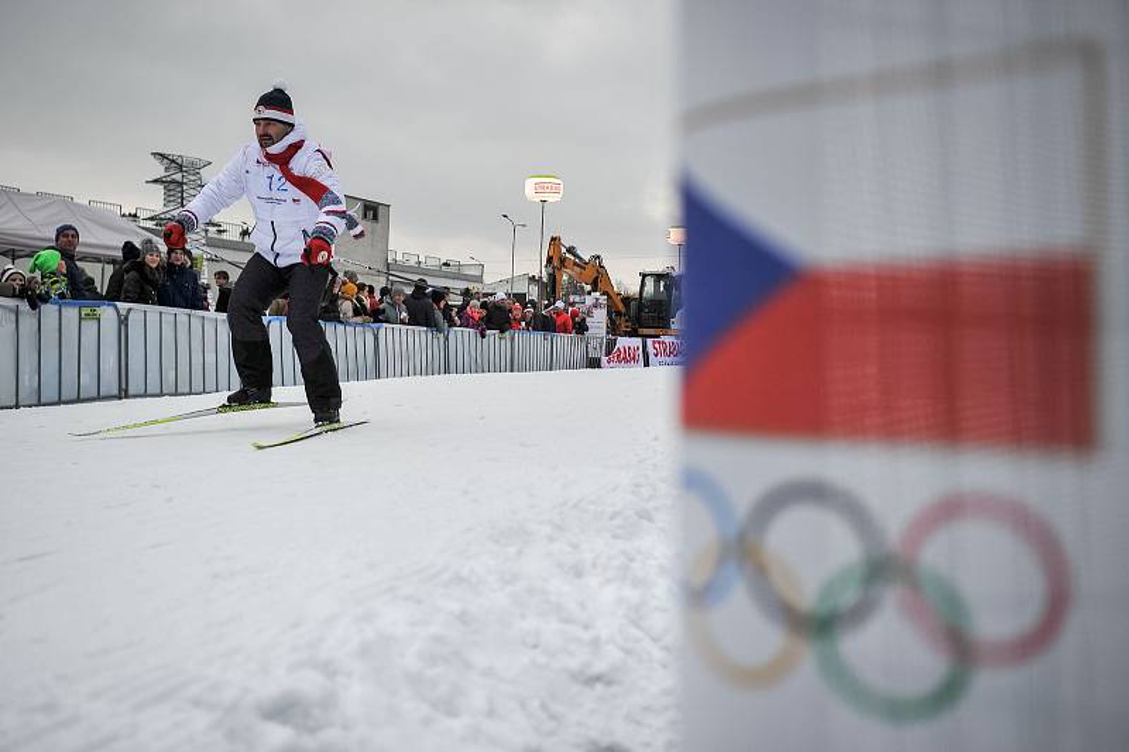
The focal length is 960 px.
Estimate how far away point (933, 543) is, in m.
0.947
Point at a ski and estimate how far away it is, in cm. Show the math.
Pixel: (195, 414)
Opposite edges: (71, 433), (302, 402)
Size in the image = √((302 - 71)² + (433 - 402)²) = 233 px
True size ≈ 120.0 cm
Depth = focal length · true size / size in the image = 960 · 120.0 / 233 = 494.4 cm
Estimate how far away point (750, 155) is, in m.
1.038
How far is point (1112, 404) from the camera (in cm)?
88.9
